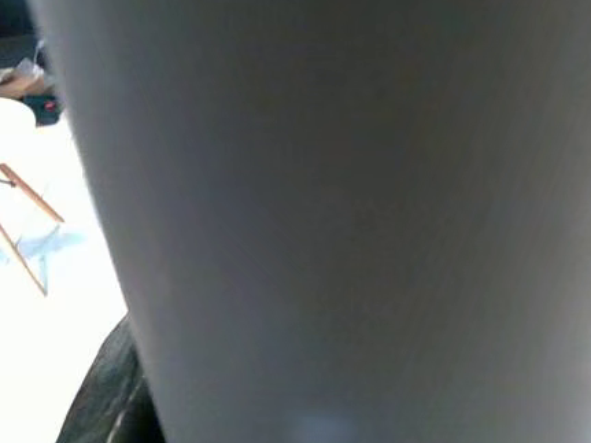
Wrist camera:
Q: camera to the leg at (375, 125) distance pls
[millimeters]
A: 41 millimeters or so.
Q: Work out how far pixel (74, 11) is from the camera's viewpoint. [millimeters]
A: Roughly 46 millimeters from the viewpoint.
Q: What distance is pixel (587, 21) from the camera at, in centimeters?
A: It's roughly 3.7 centimeters from the lens.
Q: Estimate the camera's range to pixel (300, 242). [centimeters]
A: Pixel (300, 242) sits about 4.8 centimeters away.
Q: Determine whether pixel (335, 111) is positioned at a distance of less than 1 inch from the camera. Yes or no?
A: no
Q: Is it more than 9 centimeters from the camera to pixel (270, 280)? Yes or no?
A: no
